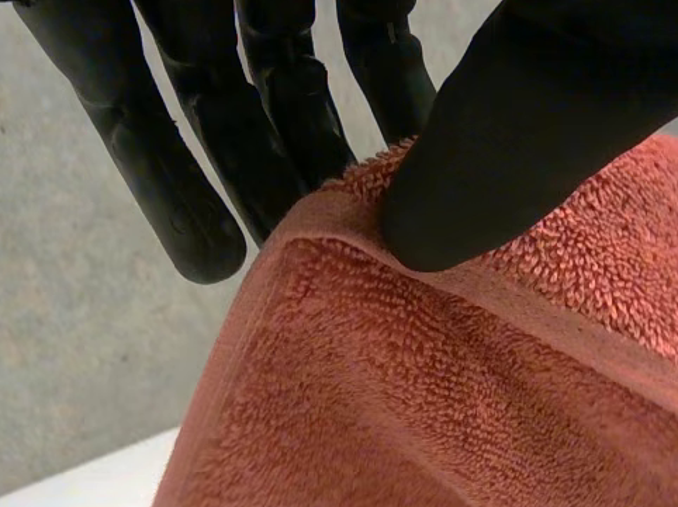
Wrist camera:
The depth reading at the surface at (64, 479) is 603 mm.
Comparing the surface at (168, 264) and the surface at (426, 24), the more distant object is the surface at (426, 24).
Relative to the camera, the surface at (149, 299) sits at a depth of 651 mm.
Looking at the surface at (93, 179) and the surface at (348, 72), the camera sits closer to the surface at (93, 179).
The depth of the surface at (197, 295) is 669 mm.
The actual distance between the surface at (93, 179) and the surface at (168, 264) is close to 124 mm.
